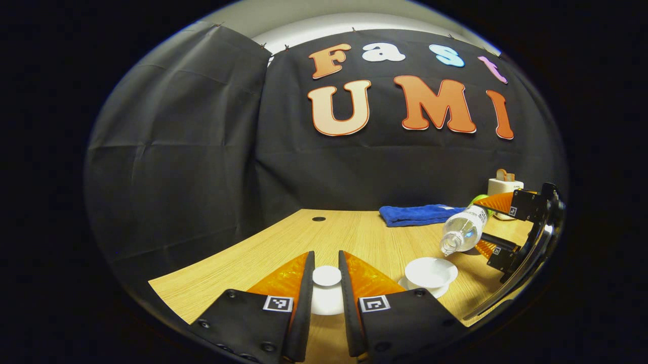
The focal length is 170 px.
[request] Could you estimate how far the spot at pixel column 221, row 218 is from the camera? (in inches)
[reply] 22.5 inches.
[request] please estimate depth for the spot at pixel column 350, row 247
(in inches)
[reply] 16.3 inches.
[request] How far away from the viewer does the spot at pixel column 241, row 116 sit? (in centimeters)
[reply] 69.2 centimeters.
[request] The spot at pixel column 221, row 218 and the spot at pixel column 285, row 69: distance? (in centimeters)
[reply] 106.8 centimeters.
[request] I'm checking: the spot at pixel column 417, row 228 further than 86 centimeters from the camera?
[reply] No.
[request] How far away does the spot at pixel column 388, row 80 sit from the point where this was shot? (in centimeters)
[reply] 60.0 centimeters.
